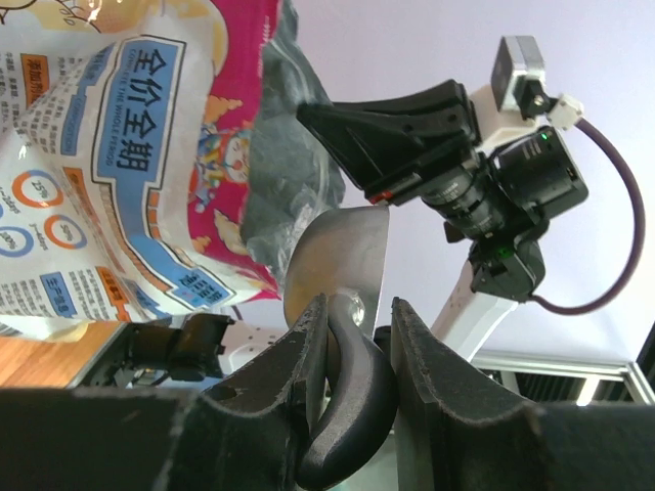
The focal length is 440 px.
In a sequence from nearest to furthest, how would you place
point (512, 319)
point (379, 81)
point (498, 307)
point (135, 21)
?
point (135, 21), point (498, 307), point (379, 81), point (512, 319)

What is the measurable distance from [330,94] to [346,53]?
0.070m

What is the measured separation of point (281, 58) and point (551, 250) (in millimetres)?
733

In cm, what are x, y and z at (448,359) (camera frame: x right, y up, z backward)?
(2.6, -2.5, -9.3)

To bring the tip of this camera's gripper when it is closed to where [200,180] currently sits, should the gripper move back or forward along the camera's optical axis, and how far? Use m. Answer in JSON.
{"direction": "forward", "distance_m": 0.069}

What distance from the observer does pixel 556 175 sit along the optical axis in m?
0.349

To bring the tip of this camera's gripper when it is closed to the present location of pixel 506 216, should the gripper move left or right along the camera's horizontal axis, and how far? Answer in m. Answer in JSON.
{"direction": "right", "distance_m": 0.151}

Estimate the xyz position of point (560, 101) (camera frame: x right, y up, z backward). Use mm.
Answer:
(161, 99, -292)

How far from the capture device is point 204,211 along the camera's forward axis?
0.720ft

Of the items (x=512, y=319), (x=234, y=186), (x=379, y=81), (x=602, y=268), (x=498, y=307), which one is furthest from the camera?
(x=512, y=319)

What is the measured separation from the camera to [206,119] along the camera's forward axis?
0.721 feet

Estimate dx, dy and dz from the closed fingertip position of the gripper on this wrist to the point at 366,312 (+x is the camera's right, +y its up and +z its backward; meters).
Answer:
(0.003, -0.005, -0.011)

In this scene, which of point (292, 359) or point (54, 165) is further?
point (54, 165)

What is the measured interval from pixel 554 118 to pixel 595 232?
598 mm

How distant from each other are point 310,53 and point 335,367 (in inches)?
26.79

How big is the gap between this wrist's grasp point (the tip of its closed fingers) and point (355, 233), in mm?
38

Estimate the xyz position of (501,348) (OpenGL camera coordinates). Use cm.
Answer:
(39.8, -23.5, -97.4)

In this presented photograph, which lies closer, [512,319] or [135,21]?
[135,21]

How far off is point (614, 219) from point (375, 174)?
25.45 inches

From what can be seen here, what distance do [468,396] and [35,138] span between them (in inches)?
9.28

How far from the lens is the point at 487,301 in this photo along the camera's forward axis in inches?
17.79

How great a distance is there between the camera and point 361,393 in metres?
0.102

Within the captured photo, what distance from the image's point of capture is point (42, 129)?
0.224 metres

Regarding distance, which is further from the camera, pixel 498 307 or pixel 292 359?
pixel 498 307

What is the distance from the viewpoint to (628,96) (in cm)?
66.5

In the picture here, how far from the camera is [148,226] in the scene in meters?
0.227

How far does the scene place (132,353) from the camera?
0.648m
